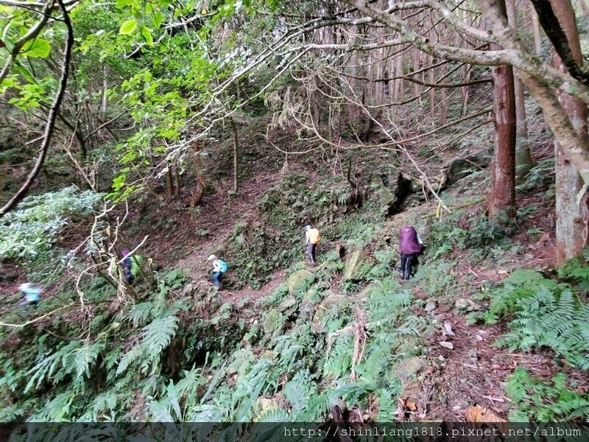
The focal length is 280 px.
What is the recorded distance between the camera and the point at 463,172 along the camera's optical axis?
8.59 meters

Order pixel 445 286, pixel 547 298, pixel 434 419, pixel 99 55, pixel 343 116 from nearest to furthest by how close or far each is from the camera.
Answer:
pixel 434 419, pixel 547 298, pixel 445 286, pixel 99 55, pixel 343 116

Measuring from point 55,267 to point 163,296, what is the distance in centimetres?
514

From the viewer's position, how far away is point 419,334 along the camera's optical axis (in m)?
3.71

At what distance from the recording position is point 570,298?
9.53ft

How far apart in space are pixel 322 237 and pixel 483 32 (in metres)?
7.46

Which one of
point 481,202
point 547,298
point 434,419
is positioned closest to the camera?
point 434,419

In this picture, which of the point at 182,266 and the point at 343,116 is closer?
the point at 182,266

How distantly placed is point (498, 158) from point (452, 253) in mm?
1882

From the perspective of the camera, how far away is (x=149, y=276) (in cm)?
801

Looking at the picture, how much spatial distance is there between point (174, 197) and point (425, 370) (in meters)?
10.5

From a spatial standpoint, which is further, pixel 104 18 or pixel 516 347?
pixel 104 18

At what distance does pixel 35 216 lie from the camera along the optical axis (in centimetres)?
534

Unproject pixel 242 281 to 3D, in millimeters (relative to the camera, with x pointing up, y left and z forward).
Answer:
(-1813, 1549, 8328)

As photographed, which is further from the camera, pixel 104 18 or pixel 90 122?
pixel 90 122

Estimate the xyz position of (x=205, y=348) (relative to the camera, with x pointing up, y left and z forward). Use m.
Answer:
(-2.94, 2.07, 6.47)

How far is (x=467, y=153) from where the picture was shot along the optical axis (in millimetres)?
9328

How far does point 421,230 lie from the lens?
21.8 feet

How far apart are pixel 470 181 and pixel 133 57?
11.2 meters

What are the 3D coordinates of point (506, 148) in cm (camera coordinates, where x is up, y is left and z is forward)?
(123, -358, 472)

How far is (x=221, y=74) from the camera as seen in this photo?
3.86 meters

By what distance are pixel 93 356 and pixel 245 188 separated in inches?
286

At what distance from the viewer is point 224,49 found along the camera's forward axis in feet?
14.6
